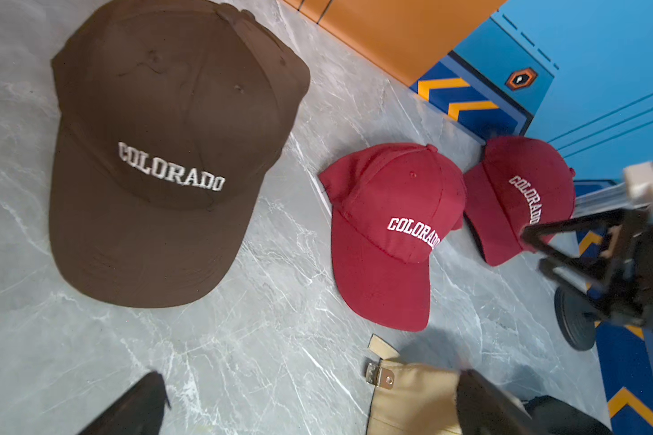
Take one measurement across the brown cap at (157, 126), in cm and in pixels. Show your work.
Physical size ~ 22.2 cm
Opposite edges: (88, 295), (210, 1)
Size in the image = sqrt((210 - 88)**2 + (295 - 1)**2) = 318 px
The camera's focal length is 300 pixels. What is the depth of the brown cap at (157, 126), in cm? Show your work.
Distance from the camera = focal length * physical size / size in the image = 300 * 22.2 / 318 = 20.9 cm
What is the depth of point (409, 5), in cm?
44.7
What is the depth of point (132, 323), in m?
0.254
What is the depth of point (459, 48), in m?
0.492
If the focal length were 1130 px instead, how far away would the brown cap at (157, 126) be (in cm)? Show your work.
Distance from the camera = focal length * physical size / size in the image = 1130 * 22.2 / 318 = 78.9 cm
